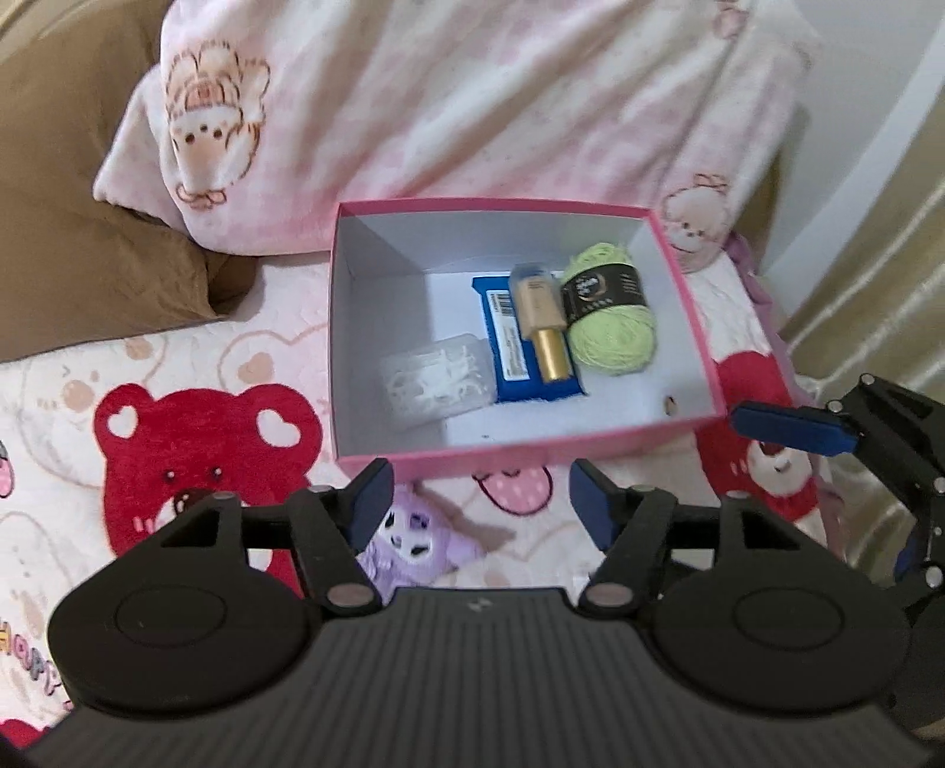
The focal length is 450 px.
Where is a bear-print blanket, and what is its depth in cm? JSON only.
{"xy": [116, 436], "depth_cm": 32.1}
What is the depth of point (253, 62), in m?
0.233
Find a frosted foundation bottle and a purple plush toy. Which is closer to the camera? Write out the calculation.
Frosted foundation bottle: pixel (536, 294), depth ≈ 39.1 cm
Purple plush toy: pixel (414, 545), depth ≈ 31.2 cm
Depths: 31.2 < 39.1
Closer: purple plush toy
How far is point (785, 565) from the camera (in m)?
0.061
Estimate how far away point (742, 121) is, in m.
0.341
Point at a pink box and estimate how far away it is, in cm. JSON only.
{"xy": [405, 260], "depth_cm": 41.1}
